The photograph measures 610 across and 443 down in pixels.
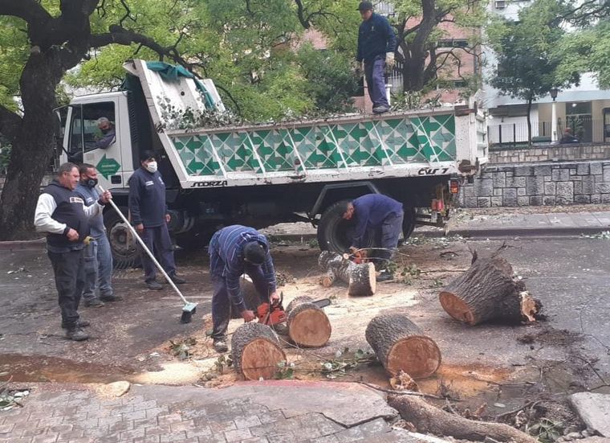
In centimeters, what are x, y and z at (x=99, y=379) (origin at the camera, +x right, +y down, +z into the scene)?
(-170, 131, 493)

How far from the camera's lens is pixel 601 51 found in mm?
16828

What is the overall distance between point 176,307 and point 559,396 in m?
4.46

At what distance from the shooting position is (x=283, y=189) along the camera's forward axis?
352 inches

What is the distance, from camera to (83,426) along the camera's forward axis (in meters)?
3.86

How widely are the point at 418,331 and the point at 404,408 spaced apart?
2.86 feet

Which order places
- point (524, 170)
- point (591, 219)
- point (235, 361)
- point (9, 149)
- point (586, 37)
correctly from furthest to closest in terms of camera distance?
point (9, 149) → point (586, 37) → point (524, 170) → point (591, 219) → point (235, 361)

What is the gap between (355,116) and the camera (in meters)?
8.16

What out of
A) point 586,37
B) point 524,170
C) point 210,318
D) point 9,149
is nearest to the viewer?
point 210,318

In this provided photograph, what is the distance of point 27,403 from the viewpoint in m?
4.29

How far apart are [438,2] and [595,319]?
1455 centimetres

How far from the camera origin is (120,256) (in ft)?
31.2

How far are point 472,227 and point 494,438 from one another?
8363mm

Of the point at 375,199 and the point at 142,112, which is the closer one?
the point at 375,199

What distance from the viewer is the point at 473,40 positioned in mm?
20781

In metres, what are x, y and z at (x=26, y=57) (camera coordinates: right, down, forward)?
(-6.40, -3.76, 13.65)

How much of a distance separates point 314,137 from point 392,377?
183 inches

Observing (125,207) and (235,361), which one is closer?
(235,361)

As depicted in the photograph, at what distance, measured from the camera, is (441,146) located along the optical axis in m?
7.95

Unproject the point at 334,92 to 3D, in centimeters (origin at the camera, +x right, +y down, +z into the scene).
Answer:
(114, -500, 2314)

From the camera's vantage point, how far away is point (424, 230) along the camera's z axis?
11758 mm

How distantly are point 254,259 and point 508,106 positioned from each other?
101 ft

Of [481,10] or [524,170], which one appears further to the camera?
[481,10]
